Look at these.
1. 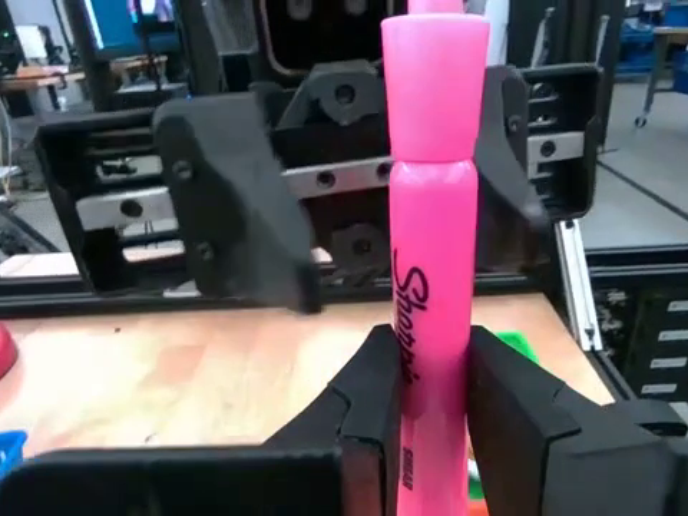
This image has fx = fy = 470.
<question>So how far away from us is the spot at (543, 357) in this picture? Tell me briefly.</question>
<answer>Maybe 42.3 cm.</answer>
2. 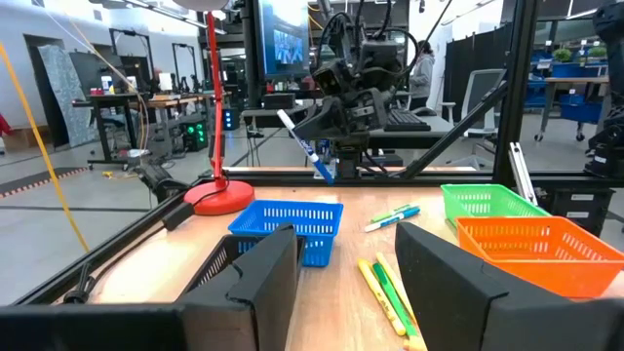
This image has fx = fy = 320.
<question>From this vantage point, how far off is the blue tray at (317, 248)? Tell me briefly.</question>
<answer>Close to 43.0 cm.</answer>
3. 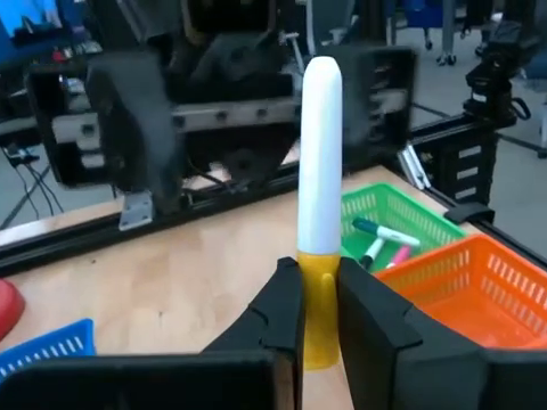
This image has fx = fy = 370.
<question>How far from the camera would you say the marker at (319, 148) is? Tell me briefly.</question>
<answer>9.8 cm, roughly.</answer>
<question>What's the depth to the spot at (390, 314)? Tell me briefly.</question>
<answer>About 7.0 cm from the camera.</answer>
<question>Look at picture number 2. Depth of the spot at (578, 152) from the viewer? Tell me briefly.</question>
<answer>The depth is 370.6 cm.</answer>
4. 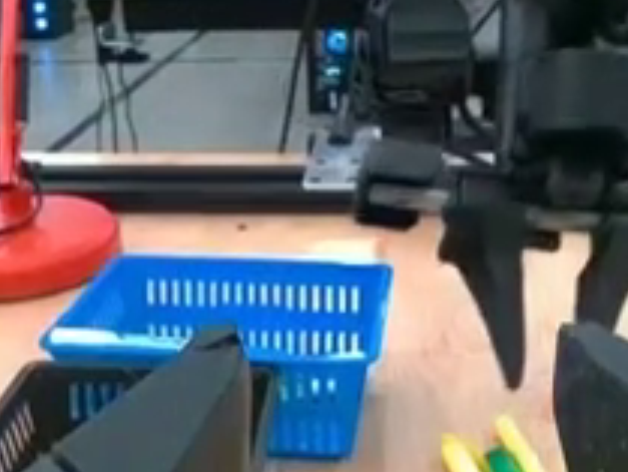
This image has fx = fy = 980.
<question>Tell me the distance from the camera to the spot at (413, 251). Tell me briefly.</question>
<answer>Estimated at 68.8 cm.</answer>
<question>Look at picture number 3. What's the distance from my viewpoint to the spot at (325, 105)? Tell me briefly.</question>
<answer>Estimated at 9.7 cm.</answer>
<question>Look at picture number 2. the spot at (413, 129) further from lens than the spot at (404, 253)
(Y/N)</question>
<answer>Y.</answer>
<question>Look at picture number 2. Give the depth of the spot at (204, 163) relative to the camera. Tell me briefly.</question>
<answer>It's 411.1 cm away.</answer>
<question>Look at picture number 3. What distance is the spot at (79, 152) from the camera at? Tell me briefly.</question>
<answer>About 17.2 cm from the camera.</answer>
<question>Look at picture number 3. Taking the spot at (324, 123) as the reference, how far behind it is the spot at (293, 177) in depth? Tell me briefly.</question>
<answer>Something like 51.9 cm.</answer>
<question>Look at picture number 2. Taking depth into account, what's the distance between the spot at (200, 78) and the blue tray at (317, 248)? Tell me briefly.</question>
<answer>I get 569.2 cm.</answer>
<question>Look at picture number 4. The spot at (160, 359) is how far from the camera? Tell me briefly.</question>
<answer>42.9 cm or so.</answer>
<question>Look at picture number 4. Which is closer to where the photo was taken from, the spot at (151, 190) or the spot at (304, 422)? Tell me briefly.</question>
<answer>The spot at (304, 422) is closer to the camera.</answer>
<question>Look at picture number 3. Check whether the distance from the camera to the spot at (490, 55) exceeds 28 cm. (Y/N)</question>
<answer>Y.</answer>
